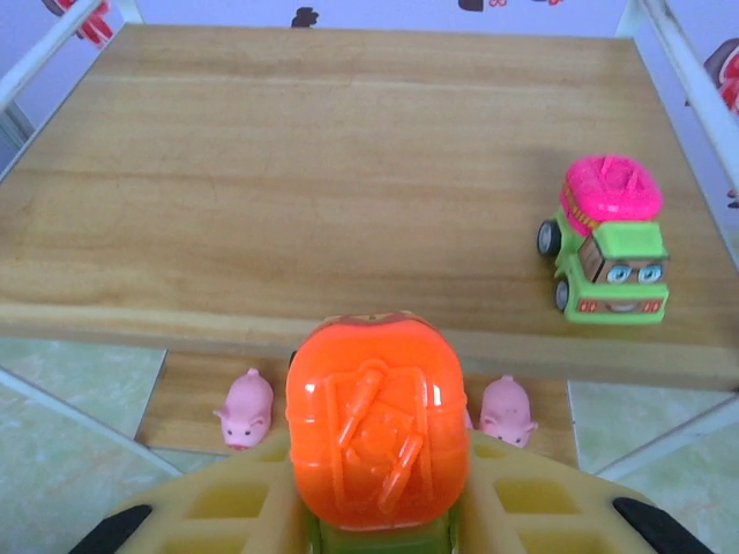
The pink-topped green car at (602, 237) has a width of 4 centimeters.
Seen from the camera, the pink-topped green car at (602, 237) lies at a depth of 13 centimeters.
